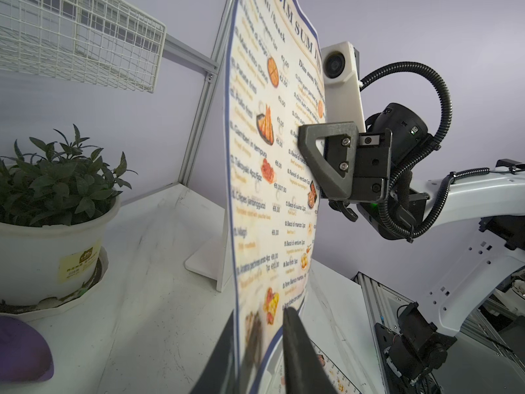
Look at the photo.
depth of the menu at (x=273, y=95) = 12 cm.
the potted plant at (x=37, y=208) approach depth from the gripper tips = 18 cm.
the potted plant at (x=37, y=208) L/R of the gripper = Left.
vertical fingertip jog to the menu at (x=273, y=95) in wrist frame = Up 8 cm.
